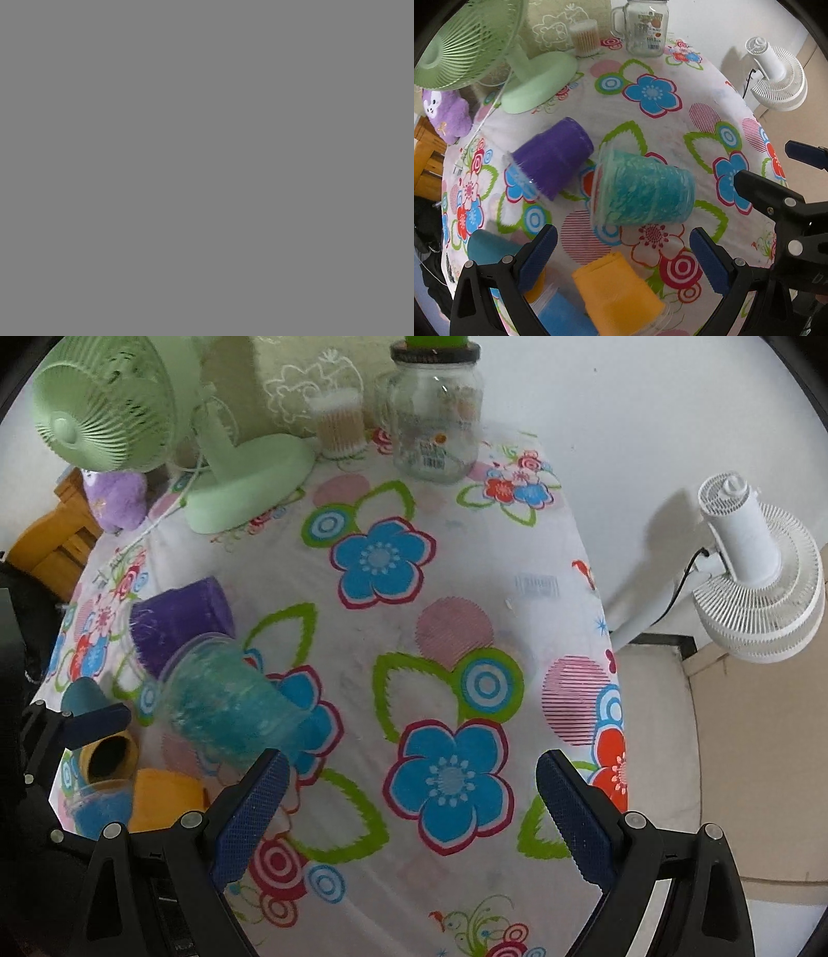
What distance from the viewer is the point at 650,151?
0.185 metres

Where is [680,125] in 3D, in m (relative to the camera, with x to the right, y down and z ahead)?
(0.077, -0.073, 0.192)

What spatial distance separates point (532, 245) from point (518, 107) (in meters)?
0.249

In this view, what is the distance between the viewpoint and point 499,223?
6.80 inches

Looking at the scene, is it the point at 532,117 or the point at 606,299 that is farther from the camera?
the point at 532,117

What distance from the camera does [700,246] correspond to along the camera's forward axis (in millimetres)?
92

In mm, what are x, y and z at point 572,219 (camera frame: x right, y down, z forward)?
(-56, 44, 171)

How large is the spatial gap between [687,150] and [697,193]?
0.054 meters

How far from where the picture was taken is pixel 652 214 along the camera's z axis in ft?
0.387

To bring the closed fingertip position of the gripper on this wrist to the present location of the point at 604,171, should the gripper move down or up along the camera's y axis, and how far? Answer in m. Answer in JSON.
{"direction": "up", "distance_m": 0.041}

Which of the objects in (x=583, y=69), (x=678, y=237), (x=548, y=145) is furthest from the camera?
(x=583, y=69)

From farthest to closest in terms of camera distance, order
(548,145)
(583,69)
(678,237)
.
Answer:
(583,69), (678,237), (548,145)

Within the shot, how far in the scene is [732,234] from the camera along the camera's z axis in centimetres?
15.3

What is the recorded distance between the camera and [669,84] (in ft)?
0.699

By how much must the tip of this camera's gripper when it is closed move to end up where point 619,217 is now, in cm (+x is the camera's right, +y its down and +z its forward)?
(-0.2, -0.7, -1.6)

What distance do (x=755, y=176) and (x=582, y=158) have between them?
0.149 metres

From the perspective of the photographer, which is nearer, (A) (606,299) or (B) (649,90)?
(A) (606,299)

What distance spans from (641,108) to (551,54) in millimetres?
245

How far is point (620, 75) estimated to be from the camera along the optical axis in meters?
0.223

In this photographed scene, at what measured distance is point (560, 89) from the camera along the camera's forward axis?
0.224 metres

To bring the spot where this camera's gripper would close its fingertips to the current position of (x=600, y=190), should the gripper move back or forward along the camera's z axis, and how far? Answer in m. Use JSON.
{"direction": "back", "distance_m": 0.023}

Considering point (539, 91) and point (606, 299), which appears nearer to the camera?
point (606, 299)

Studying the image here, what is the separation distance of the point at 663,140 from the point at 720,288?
169 mm

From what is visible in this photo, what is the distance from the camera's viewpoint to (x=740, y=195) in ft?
0.277

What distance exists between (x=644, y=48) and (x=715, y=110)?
0.168 metres

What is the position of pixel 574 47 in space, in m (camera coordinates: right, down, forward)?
(-0.100, -0.277, 0.234)

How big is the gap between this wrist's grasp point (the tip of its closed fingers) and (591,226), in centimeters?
5.3
